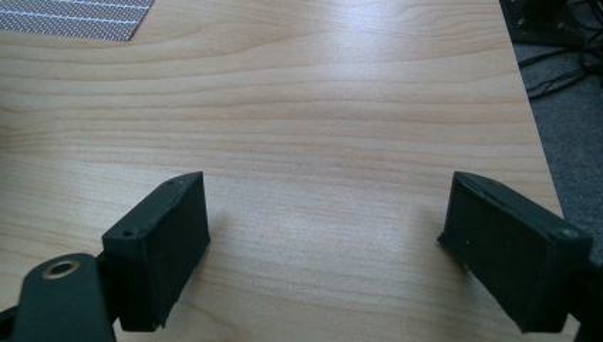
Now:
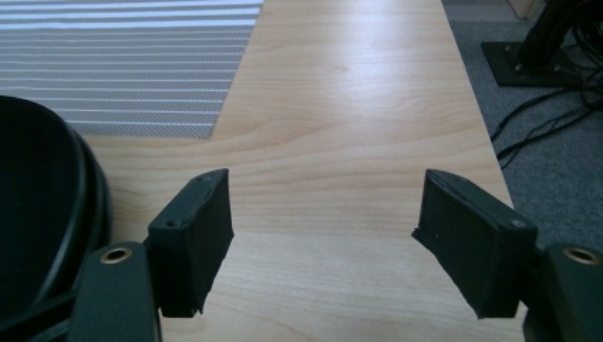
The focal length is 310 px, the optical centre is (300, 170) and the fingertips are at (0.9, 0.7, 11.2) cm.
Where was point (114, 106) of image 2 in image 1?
out of view
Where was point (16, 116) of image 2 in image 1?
out of view
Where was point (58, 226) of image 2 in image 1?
out of view
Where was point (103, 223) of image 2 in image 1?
out of view
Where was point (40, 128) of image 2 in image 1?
out of view
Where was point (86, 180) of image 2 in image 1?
out of view
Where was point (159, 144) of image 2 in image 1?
[57, 44]
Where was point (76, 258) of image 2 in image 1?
out of view
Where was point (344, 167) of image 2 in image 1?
[316, 89]
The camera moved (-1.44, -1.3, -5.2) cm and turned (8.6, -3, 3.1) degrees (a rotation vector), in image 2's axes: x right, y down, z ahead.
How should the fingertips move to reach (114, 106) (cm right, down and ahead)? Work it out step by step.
Match in image 1: out of view, so can't triangulate
Depth by eye ≈ 24.2 cm
Right of the camera ≈ -14.7 cm
Down from the camera ≈ -5.1 cm
Offset = (right, down, depth) − fingertips = (-14.7, -5.1, 24.2) − (0.9, 0.7, 11.2) = (-15.6, -5.8, 13.0) cm
Between the fingers? no
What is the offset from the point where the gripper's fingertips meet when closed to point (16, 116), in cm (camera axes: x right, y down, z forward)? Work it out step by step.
Match in image 1: out of view, so can't triangulate
Depth by eye ≈ 17.0 cm
Right of the camera ≈ -15.8 cm
Down from the camera ≈ -3.0 cm
Offset = (right, down, depth) − fingertips = (-15.8, -3.0, 17.0) − (0.9, 0.7, 11.2) = (-16.7, -3.7, 5.8) cm
Between the fingers? no
